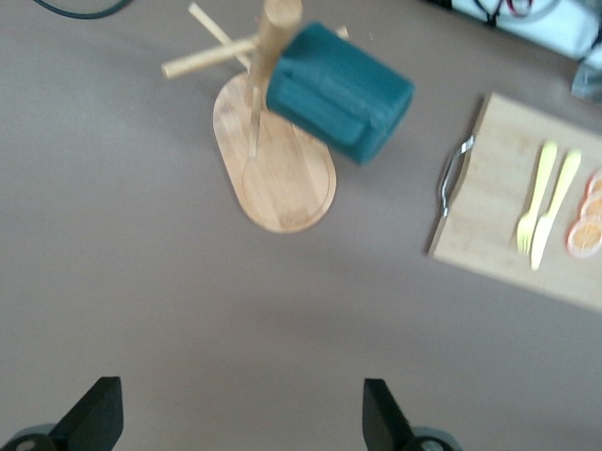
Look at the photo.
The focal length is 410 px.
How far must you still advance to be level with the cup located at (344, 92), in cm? 14.7 cm along the approach axis.
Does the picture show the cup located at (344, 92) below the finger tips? No.
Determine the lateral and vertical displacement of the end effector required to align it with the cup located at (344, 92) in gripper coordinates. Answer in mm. It's 66 mm to the right and 163 mm up.
